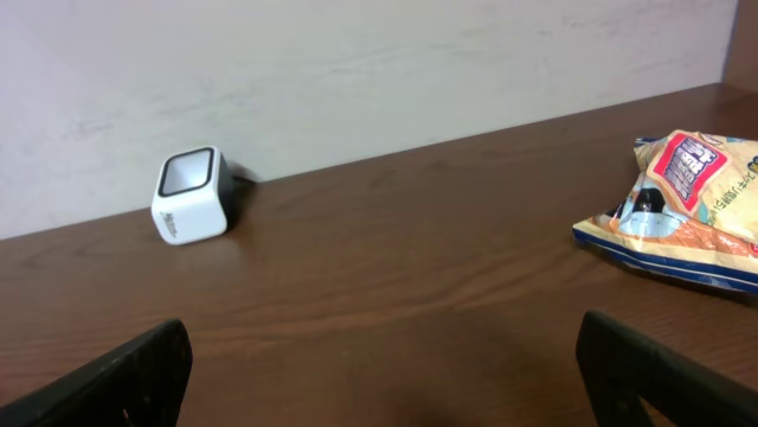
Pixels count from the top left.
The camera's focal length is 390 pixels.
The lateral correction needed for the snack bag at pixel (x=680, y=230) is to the right.
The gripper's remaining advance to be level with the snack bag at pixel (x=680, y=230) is 17 cm.
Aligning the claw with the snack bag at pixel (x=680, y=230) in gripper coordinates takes 22 cm to the right and 5 cm down.
